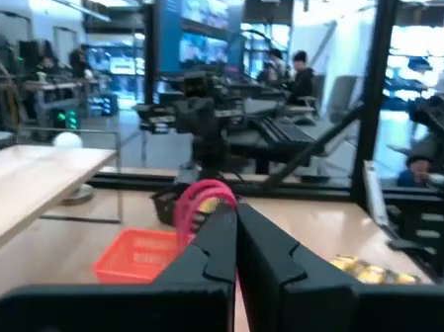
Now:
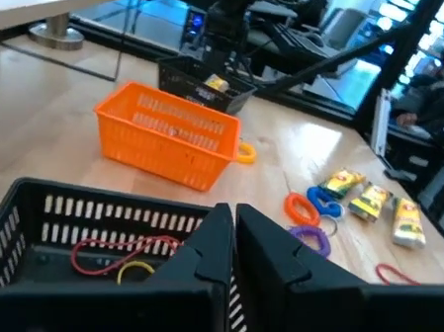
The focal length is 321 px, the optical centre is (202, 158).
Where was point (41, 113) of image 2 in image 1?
[57, 274]
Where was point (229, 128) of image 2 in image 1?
hidden
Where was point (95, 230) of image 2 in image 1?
out of view
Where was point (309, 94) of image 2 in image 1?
[304, 178]
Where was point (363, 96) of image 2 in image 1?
[351, 170]
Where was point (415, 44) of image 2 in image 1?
[377, 118]
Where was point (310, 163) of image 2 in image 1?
hidden
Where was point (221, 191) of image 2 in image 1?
hidden
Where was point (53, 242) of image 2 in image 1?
out of view
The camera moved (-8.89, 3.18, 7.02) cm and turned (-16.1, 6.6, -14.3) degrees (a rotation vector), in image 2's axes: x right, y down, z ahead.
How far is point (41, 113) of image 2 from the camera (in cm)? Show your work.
Same point in image 1: (57, 274)
Lens distortion: small
Without the rotation = (57, 274) rotated by (16.1, -6.6, 14.3) degrees = (4, 140)
Shift in x = 4 - 41 = -37 px
Pixels from centre = 4 - 202 = -198 px
Depth = (focal length * move right - pixels from centre * move ahead) / shift = (321 * (-8.89) - (-198) * 7.02) / (-37) = (-2853.69 - (-1389.96)) / (-37) = -1463.73 / (-37) = 39.6 cm
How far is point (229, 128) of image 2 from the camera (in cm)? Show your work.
Same point in image 1: hidden, so can't triangulate
Depth by eye ≈ 41.8 cm
